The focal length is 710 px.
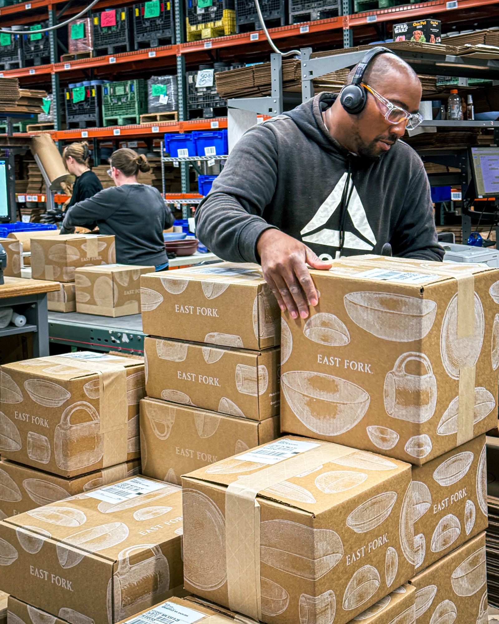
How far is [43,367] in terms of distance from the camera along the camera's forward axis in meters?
1.71

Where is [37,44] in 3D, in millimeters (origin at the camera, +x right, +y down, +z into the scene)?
(-2711, -3416, 9086)

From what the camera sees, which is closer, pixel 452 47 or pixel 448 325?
pixel 448 325

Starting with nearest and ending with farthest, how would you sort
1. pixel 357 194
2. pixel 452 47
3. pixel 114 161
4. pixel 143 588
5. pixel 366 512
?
pixel 366 512 → pixel 143 588 → pixel 357 194 → pixel 452 47 → pixel 114 161

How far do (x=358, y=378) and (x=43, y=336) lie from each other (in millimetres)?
1522

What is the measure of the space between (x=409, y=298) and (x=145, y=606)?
0.73 meters

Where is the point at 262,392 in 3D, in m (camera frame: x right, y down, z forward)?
(0.02, 0.15, 1.37)

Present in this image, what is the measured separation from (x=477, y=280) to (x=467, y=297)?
54 millimetres

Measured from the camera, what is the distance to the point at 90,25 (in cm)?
827

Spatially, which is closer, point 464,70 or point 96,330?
point 96,330

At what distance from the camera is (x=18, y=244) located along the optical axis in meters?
3.12

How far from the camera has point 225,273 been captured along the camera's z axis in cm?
150

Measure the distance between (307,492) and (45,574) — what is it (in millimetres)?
596

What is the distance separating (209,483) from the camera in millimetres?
1146

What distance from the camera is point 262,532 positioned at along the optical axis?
106 cm

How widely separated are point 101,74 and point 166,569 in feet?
29.2

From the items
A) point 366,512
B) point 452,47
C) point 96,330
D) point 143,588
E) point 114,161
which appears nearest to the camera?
point 366,512

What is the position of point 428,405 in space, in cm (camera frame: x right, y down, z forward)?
(29, 15, 115)

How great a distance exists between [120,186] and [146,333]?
263 cm

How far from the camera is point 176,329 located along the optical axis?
4.92ft

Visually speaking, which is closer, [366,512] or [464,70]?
[366,512]

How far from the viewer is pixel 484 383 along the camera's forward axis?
1303mm

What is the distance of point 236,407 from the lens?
1401mm
